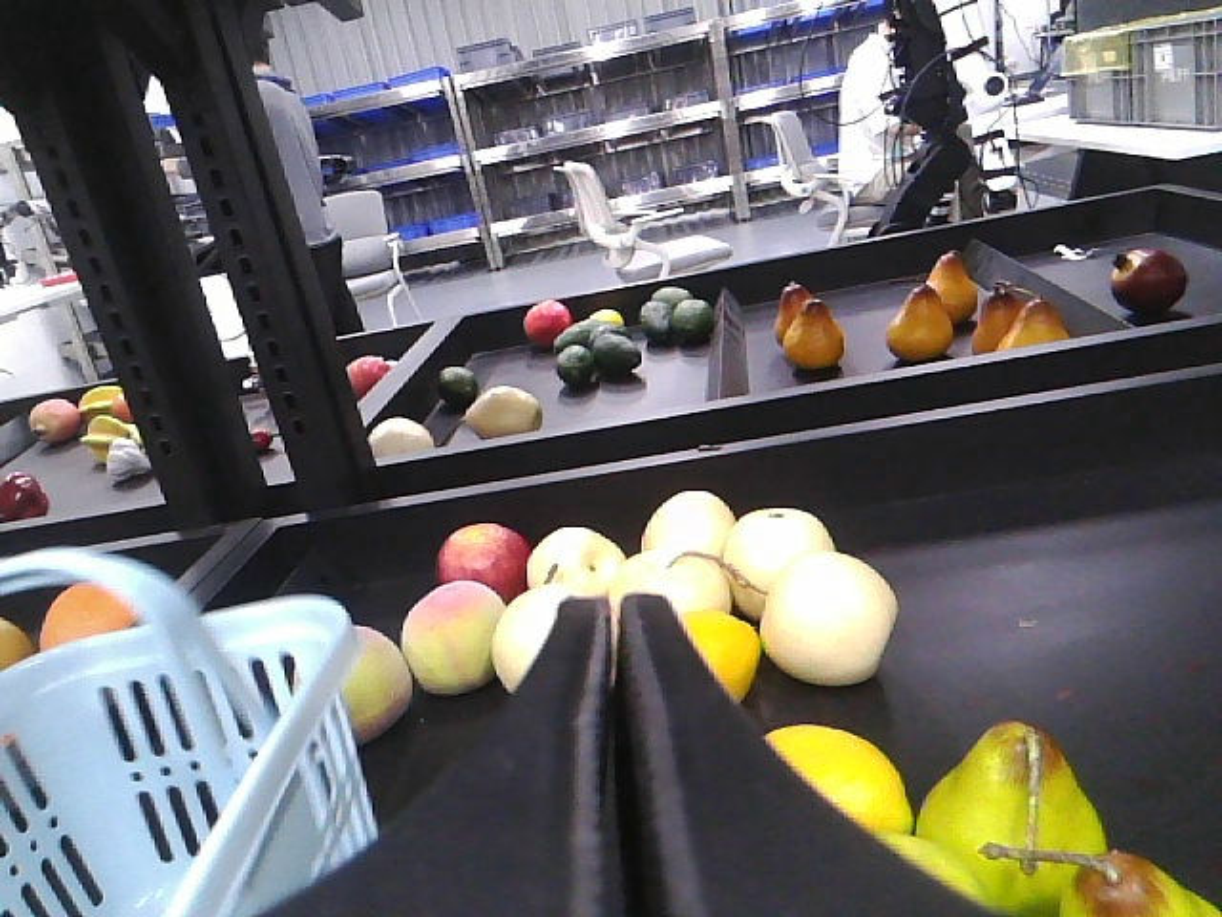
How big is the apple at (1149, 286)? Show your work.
Actual size ≈ 7.4 cm
Opposite edges: (1149, 249), (1149, 314)
Apparent size = 314 − 249 = 65 px
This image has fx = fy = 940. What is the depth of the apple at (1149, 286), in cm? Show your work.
Distance from the camera = focal length × actual size / apparent size = 940 × 7.4 / 65 = 107.0 cm
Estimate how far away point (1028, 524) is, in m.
0.726
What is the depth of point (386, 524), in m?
0.850
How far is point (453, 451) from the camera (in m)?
0.942
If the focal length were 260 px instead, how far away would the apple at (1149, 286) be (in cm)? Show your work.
Distance from the camera = focal length × actual size / apparent size = 260 × 7.4 / 65 = 29.6 cm
